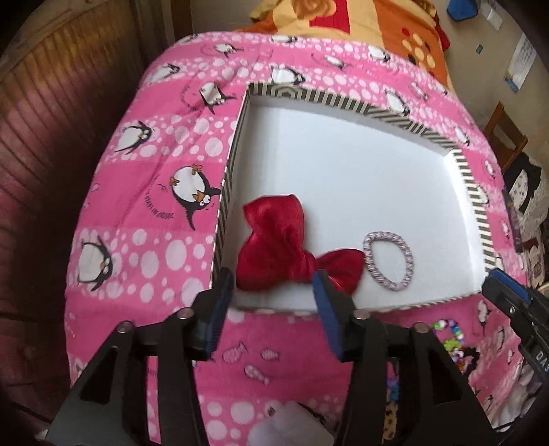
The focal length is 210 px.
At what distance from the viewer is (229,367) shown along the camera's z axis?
13.3 centimetres

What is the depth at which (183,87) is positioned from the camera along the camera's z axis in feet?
0.715

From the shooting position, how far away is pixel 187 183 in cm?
18.0

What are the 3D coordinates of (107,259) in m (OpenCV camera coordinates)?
(-0.147, 0.031, 0.145)

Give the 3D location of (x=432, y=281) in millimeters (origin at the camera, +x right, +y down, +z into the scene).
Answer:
(174, 62, 175)

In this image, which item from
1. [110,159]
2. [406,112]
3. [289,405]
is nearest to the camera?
[289,405]

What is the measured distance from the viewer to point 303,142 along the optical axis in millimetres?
214

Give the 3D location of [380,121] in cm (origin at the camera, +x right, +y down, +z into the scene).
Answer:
(14.2, -13.6, 22.8)

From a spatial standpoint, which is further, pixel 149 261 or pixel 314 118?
pixel 314 118

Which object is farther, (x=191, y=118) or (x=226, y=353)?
(x=191, y=118)

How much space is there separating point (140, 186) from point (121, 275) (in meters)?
0.085

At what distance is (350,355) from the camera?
0.209 ft

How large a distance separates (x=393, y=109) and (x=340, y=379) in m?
0.374

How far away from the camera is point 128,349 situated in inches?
2.09

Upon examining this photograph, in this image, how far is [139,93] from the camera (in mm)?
219

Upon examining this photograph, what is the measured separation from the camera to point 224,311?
93 mm

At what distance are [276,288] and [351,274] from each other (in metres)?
0.060

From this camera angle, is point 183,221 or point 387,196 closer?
point 183,221

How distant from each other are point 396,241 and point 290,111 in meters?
0.189

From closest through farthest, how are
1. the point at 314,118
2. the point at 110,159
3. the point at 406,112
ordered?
the point at 110,159, the point at 314,118, the point at 406,112

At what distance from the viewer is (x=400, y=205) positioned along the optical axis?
0.202 metres

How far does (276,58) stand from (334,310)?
0.360m

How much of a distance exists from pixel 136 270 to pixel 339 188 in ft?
0.658
